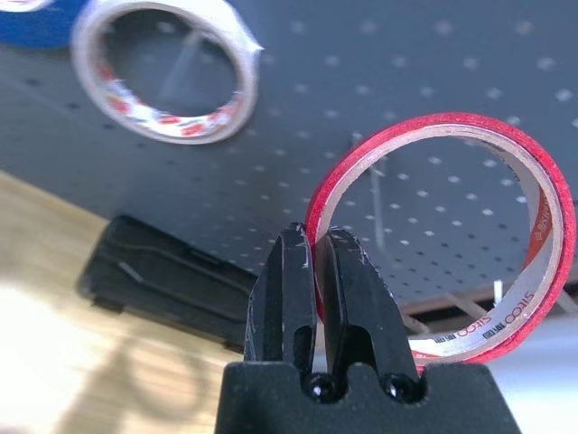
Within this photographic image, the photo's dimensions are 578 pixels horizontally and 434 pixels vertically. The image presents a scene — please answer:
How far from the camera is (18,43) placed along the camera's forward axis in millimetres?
196

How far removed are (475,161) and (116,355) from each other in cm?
34.9

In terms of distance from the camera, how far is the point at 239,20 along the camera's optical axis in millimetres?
177

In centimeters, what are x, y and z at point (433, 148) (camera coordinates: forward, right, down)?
(23.4, 10.1, -4.5)

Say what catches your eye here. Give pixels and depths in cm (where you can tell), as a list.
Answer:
- red tape ring (438, 236)
- pegboard (433, 54): 18.2 cm

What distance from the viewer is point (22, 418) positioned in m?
0.280

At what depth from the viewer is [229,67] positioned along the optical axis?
195 mm

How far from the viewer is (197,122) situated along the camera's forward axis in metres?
0.225

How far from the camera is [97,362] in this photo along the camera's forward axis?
326 millimetres

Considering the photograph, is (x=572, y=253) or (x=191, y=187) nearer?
(x=572, y=253)

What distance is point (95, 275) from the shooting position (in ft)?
1.050

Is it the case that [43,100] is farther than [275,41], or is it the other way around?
[43,100]

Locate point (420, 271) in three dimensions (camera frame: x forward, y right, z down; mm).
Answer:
(369, 145, 57)

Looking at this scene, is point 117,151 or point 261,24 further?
point 117,151

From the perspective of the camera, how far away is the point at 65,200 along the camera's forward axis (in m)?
0.349

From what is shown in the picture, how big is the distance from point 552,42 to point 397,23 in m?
0.075

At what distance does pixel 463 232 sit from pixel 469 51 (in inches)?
6.69

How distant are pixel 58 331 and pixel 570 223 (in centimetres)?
36.6
